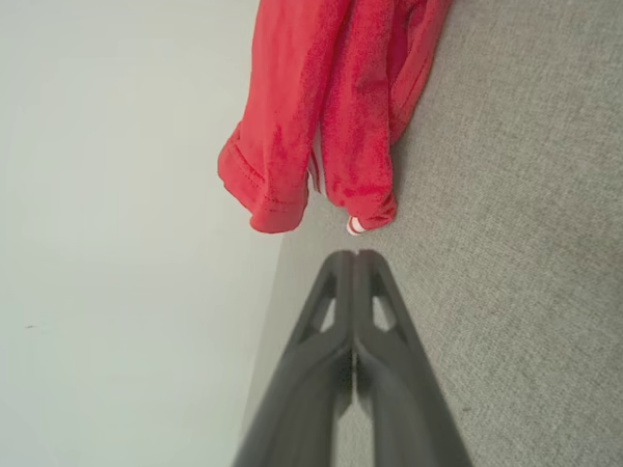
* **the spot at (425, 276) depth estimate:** 22.2 centimeters.
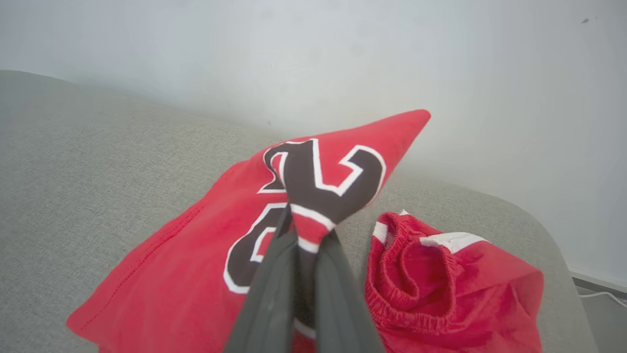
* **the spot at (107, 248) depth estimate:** 15.8 centimeters.
